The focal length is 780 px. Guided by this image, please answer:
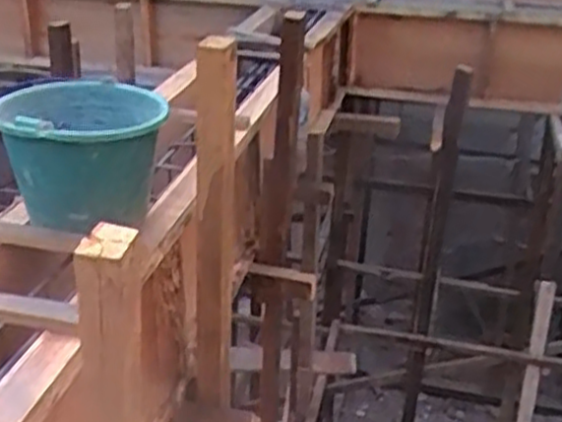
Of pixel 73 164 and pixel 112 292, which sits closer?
pixel 112 292

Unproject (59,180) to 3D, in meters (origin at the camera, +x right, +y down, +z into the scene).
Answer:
(-0.388, -0.053, 1.363)

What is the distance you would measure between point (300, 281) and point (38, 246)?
32.69 inches

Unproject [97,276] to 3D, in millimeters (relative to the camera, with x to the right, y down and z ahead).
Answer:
(-212, 76, 904)

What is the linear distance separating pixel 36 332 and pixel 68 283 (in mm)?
251

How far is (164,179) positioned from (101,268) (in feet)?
3.892

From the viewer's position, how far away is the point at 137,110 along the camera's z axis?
59.81 inches

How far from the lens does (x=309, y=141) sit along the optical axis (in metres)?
2.841

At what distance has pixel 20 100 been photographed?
1.388 meters

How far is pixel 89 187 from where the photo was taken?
4.509 feet

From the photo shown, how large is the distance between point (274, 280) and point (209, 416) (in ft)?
1.651

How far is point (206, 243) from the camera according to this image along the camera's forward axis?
59.58 inches

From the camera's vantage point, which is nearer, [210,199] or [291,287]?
[210,199]

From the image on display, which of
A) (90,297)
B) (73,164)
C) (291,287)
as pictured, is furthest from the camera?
(291,287)

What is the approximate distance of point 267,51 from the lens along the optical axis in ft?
8.680

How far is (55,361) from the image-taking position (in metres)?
1.116

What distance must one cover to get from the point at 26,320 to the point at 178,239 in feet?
1.408

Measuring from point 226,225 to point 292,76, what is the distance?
0.679 m

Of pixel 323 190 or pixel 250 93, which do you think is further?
pixel 323 190

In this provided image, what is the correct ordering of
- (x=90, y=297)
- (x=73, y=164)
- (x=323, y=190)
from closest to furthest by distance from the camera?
(x=90, y=297), (x=73, y=164), (x=323, y=190)

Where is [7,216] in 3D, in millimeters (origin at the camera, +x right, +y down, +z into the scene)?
(-513, 10, 1460)

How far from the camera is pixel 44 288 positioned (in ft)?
4.603

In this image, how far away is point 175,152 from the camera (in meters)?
2.025
